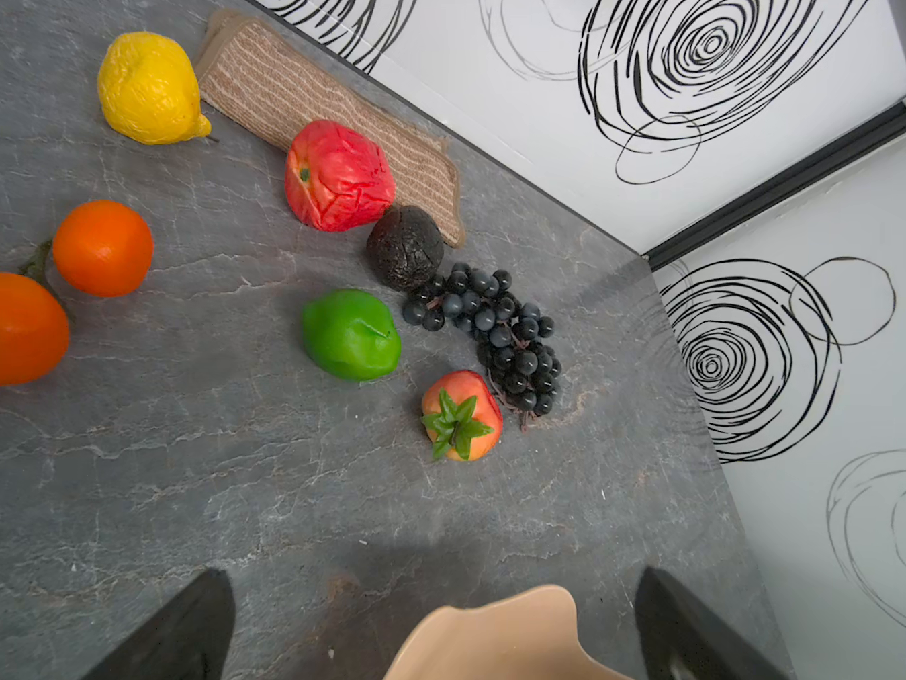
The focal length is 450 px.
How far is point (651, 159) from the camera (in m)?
0.668
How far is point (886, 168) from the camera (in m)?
0.640
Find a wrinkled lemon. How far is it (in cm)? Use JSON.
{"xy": [150, 87], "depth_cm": 24.3}
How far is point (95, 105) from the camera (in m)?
0.268
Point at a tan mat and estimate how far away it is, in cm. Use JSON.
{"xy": [270, 82], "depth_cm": 35.9}
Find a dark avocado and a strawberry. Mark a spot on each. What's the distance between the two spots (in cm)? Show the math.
Dark avocado: at (403, 246), depth ≈ 32.5 cm
Strawberry: at (460, 414), depth ≈ 30.0 cm
Offset across the image ≈ 11.6 cm
Depth offset = 32.5 - 30.0 = 2.5 cm
Total distance = √(offset across the image² + depth offset²) = √(11.6² + 2.5²) = 11.9 cm
